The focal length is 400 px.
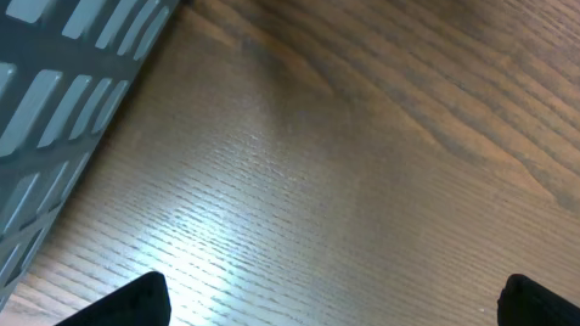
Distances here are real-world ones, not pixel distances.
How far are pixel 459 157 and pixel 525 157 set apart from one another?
4.5 cm

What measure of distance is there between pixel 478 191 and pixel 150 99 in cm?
20.4

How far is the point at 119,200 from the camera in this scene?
236 millimetres

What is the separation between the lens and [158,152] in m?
0.233

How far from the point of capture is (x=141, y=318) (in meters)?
0.087

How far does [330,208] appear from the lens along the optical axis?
238mm

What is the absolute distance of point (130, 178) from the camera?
23.5cm

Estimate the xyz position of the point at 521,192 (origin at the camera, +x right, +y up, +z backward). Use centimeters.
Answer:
(14.8, -1.9, -23.8)

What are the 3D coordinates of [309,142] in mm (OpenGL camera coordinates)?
(12, 12, -234)

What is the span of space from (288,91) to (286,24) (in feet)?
0.125

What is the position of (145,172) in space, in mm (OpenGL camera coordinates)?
(-81, -5, -234)

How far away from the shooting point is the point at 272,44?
0.747 feet

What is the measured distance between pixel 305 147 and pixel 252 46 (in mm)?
65

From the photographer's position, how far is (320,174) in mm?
236

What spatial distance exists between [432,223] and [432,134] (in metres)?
0.055

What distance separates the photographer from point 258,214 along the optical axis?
0.779 ft

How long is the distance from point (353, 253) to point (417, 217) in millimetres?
46

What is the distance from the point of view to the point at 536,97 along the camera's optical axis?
232mm
